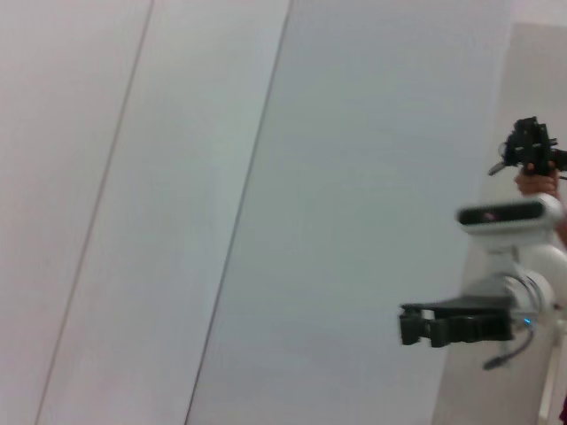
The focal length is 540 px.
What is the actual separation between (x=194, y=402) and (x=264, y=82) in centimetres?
57.4

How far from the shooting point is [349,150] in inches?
37.29

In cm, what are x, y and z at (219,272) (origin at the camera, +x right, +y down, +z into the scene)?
(-10.3, 10.1, 94.7)

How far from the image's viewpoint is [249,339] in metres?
0.939

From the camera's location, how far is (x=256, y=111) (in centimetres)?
95.5

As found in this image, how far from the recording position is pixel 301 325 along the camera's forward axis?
36.45 inches

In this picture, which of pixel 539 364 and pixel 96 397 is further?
pixel 539 364

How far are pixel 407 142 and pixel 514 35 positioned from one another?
1165 mm

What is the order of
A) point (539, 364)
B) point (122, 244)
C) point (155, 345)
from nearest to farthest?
1. point (122, 244)
2. point (155, 345)
3. point (539, 364)

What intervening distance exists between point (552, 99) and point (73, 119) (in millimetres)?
1676

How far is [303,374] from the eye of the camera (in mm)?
916

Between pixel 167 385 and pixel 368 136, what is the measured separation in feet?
1.748

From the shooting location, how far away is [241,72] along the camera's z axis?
86.9 centimetres

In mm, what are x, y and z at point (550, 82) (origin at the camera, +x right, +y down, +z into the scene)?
(891, -433, 1781)

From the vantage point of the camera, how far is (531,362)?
174.3cm

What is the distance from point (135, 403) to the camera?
0.771 meters

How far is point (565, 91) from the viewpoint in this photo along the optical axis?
1768 millimetres

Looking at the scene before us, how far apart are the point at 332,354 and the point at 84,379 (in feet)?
1.375

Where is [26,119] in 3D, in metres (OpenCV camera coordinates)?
(-0.221, -0.085, 0.480)

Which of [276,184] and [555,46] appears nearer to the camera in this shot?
[276,184]

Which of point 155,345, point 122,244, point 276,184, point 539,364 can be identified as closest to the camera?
point 122,244

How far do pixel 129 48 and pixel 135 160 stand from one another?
5.08 inches

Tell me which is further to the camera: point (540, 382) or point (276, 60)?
point (540, 382)
